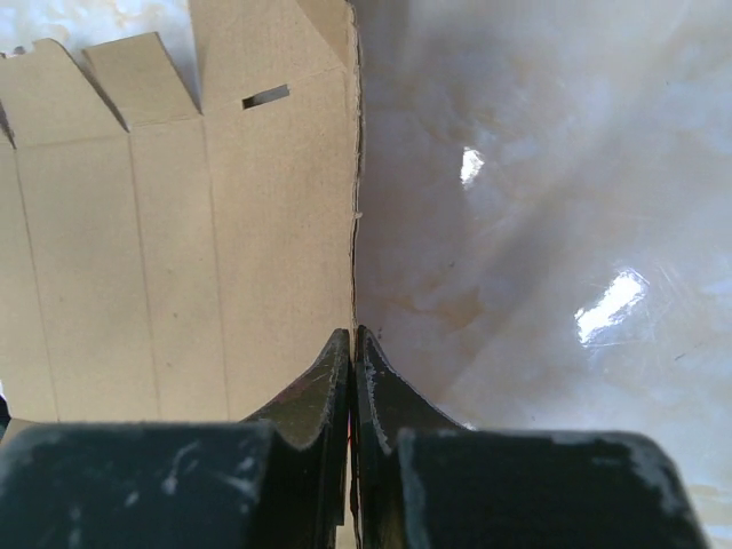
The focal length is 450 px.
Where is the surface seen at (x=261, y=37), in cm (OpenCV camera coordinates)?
(-4.4, -10.1, 18.7)

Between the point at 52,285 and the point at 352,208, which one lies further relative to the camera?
the point at 52,285

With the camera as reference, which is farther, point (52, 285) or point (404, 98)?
point (52, 285)

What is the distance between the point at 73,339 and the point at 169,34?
17.0cm

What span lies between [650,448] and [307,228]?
0.171 m

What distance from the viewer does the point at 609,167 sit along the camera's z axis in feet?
0.504

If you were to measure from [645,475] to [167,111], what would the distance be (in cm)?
23.4

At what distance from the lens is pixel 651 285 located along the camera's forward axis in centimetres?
15.6

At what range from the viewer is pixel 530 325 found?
175mm

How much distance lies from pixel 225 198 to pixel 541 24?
5.85 inches

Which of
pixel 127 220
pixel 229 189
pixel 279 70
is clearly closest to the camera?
pixel 279 70

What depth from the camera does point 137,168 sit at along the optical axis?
8.90 inches

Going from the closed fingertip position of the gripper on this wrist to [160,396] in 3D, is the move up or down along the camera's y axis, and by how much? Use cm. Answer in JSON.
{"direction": "down", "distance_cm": 4.4}

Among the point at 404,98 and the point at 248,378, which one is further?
the point at 248,378

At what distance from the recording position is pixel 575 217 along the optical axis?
0.161m

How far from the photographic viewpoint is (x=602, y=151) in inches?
6.03

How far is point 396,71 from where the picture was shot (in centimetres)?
17.2

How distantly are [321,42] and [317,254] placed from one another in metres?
0.085

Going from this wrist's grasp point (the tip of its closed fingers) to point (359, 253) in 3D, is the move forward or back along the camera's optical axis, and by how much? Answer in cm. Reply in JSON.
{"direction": "forward", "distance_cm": 4.5}

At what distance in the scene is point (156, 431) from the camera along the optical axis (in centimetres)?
3.3

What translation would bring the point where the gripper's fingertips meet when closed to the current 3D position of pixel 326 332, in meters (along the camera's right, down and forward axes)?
(-0.014, 0.004, 0.050)

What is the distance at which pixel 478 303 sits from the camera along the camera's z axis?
0.591 feet

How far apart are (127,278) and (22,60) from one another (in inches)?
4.76

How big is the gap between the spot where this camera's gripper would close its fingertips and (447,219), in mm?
63

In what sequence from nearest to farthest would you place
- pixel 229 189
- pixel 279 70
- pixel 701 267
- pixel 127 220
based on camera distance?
pixel 701 267
pixel 279 70
pixel 229 189
pixel 127 220

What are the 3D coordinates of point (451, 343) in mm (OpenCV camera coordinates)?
(36, 27, 188)

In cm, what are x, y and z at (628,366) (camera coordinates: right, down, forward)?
(9.7, 3.3, 16.5)
